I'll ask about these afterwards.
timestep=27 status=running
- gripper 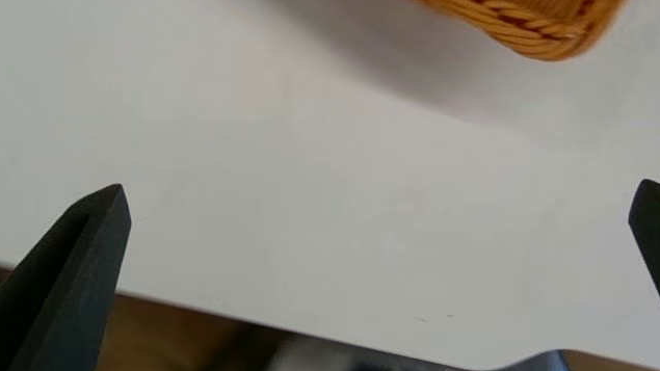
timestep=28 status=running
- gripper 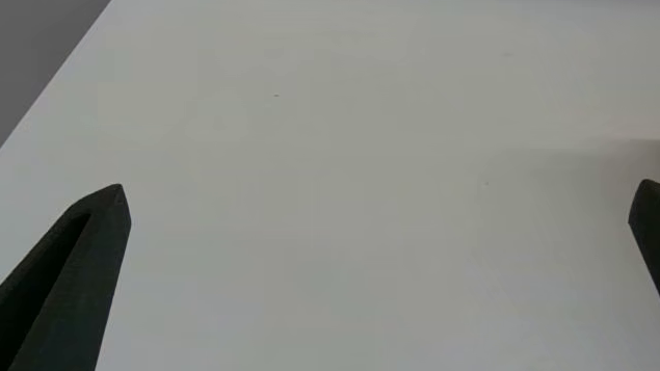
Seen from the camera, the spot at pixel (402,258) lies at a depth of 15.3 inches.
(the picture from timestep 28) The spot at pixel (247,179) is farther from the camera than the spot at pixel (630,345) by 3.8 inches.
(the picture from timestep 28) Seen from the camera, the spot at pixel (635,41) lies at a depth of 24.6 inches.
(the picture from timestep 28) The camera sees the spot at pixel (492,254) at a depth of 15.6 inches.
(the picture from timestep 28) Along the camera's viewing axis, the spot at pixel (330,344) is 13.2 inches out.
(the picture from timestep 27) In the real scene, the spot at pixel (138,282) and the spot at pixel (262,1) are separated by 6.2 inches, point to point.
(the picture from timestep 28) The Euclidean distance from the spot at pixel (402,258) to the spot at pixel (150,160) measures 7.2 inches.
